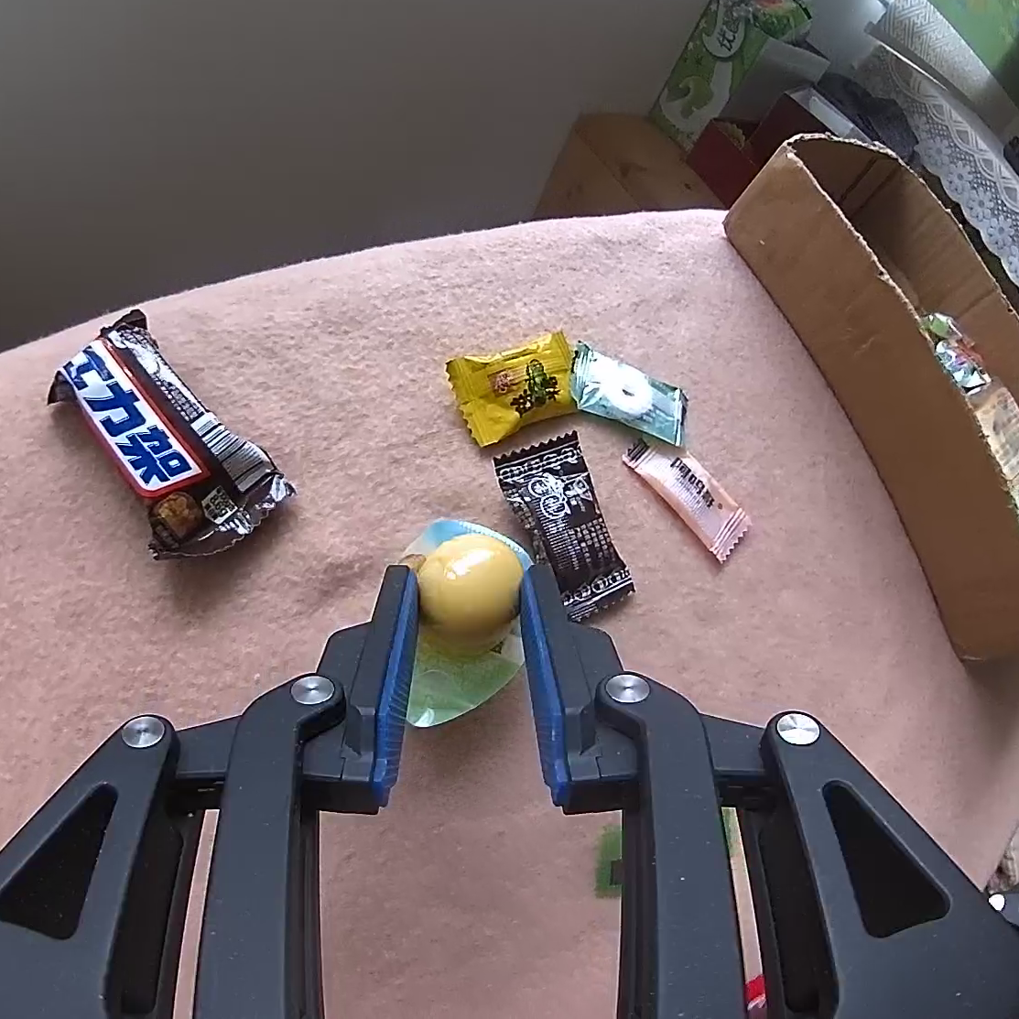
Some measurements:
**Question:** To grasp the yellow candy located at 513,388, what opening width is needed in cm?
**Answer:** 2.3 centimetres

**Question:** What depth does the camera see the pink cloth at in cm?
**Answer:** 11.5 centimetres

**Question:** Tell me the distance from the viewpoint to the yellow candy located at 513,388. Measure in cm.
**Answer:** 16.8 centimetres

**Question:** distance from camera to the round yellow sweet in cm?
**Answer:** 11.5 centimetres

